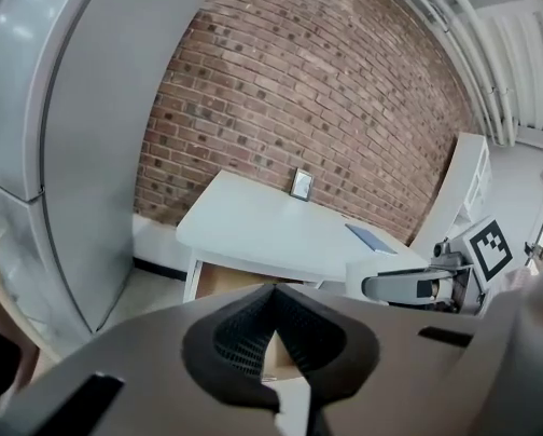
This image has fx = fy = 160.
nearer item, the drawer at (225, 281) vs the point at (214, 221)	the point at (214, 221)
the point at (397, 108) camera distance	75.8cm
the point at (135, 273) distance to camera	77.0cm
the drawer at (225, 281) / the point at (397, 108) distance	131.7cm
the point at (413, 209) z distance from camera	117.4cm
farther from lens, the point at (244, 106) or the point at (262, 177)	the point at (262, 177)
